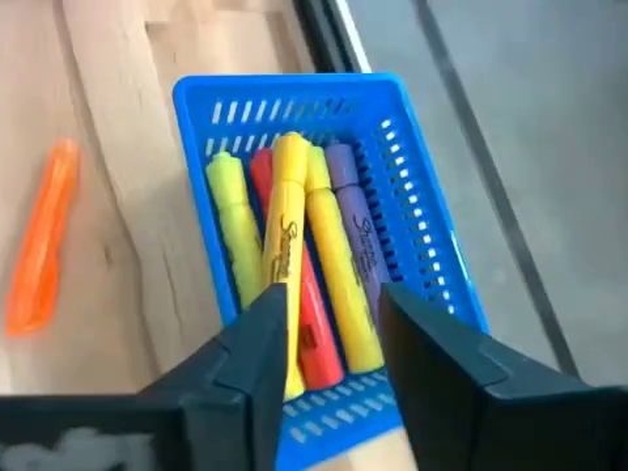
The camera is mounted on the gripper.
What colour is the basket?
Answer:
Blue
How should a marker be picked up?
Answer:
Grip gently around its barrel
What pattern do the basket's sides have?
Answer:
Rows of small slots
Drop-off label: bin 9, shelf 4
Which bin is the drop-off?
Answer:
The drop-off is bin 9.
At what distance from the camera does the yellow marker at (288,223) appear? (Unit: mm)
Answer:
~190 mm
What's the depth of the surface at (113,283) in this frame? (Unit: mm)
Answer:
~188 mm
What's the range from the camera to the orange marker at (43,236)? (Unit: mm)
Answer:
~175 mm
